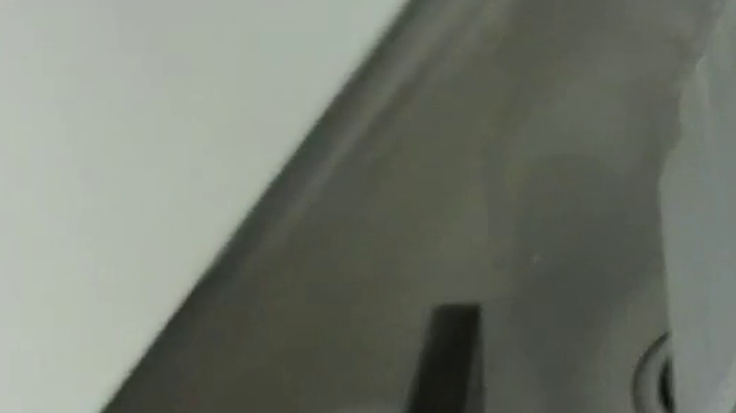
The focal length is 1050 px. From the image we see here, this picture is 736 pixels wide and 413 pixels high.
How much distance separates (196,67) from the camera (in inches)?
12.32

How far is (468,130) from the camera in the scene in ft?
1.517

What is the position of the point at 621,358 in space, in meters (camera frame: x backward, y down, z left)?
(-0.533, 0.080, -0.132)

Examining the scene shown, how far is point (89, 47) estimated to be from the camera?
1.034 feet

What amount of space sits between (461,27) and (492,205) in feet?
0.319

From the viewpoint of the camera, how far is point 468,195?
486mm

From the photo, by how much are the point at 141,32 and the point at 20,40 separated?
0.114 feet

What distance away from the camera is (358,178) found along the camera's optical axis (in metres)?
0.479

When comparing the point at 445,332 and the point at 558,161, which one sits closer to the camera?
the point at 445,332

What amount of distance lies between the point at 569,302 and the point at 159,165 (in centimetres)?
25.4

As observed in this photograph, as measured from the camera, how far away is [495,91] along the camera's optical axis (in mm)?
449

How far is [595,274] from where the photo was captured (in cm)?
50.6

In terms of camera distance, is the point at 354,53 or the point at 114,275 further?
the point at 114,275

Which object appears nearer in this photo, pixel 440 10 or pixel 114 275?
pixel 114 275

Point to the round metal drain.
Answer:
[653, 396]

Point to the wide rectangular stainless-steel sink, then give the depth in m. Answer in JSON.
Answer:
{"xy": [528, 54], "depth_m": 0.437}

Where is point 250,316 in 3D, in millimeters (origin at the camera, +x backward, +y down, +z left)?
(-542, 56, 57)

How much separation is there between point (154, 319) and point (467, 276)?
19.0cm

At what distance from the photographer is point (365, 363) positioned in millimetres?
559
